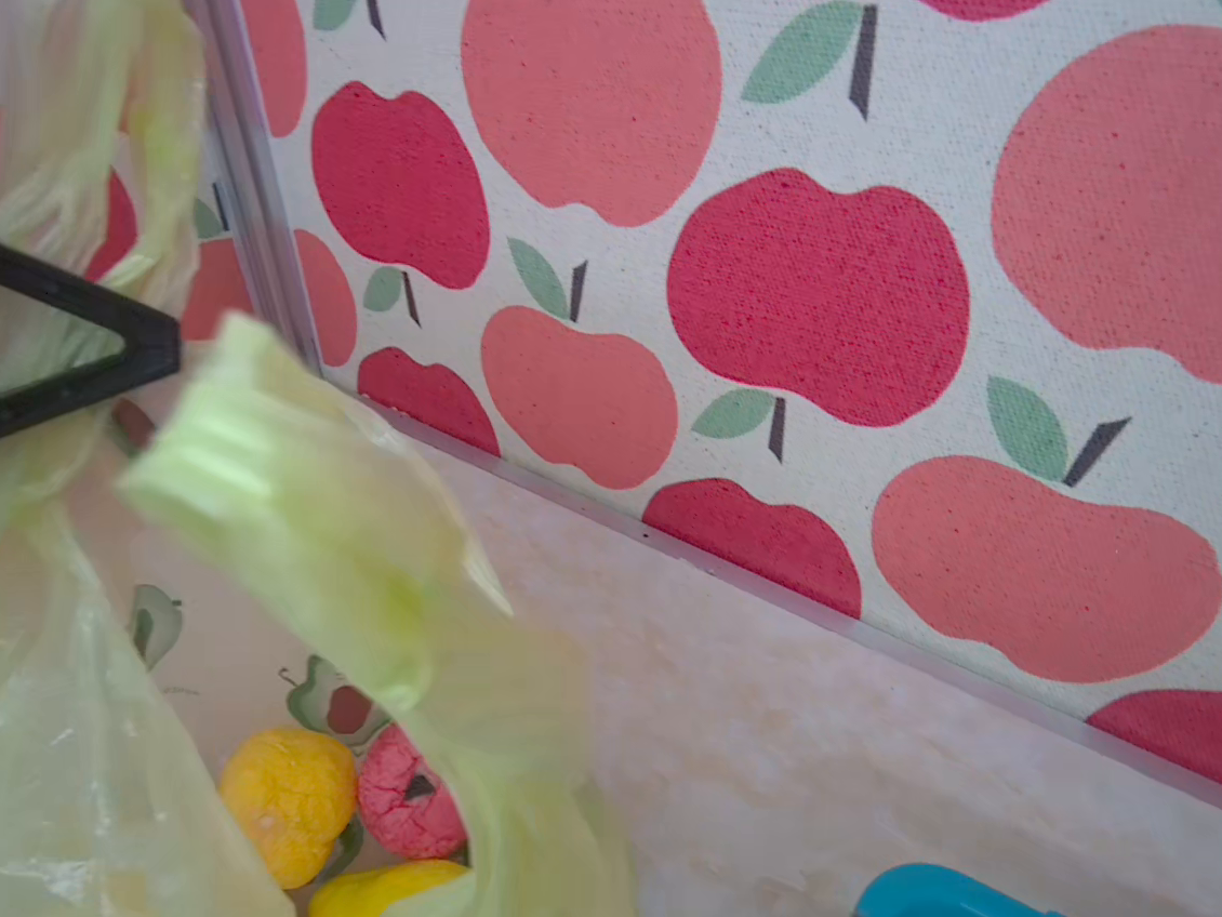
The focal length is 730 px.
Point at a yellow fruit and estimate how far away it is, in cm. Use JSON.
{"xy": [291, 780], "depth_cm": 34.7}
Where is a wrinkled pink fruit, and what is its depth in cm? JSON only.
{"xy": [384, 815], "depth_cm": 34.3}
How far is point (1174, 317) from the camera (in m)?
0.353
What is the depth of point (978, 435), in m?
0.431
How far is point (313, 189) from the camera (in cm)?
63.2
